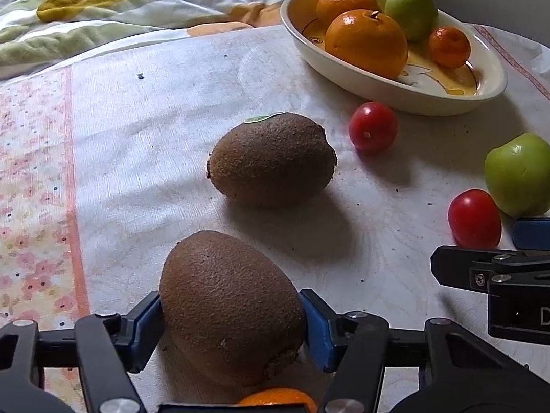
If you cut the photo vertically between the tomato seen at 475,223 and the kiwi seen at 233,313, would the kiwi seen at 233,313 be on the left-hand piece?
Yes

Wedging a spacer between the tomato seen at 475,223 and the kiwi seen at 233,313, should it be placed just left or right of the tomato seen at 475,223 in the image?
Left

Suppose the planner mirrors the frame horizontally. Which side, right or left, holds the bowl seen at 481,73?
Left

Suppose a camera move to centre the big green apple seen at 523,172 is too small. Which side of centre will the big green apple seen at 523,172 still be on, right or left?
Right

